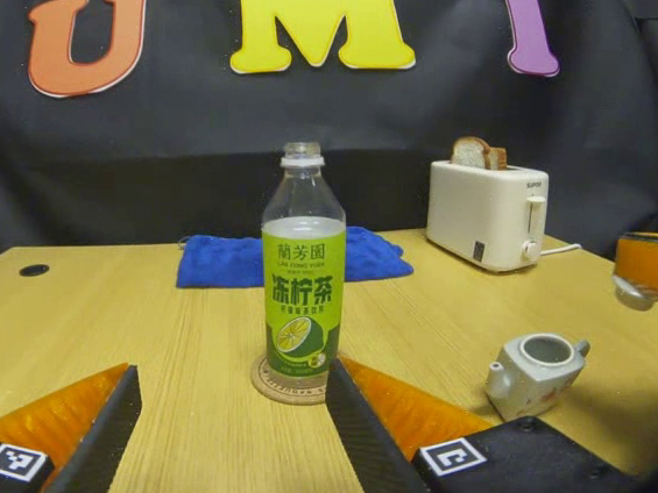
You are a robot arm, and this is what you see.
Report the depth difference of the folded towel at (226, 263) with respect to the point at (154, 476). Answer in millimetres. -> 355mm
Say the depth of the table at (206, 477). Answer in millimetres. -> 180mm
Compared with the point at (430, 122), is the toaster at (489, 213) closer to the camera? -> yes
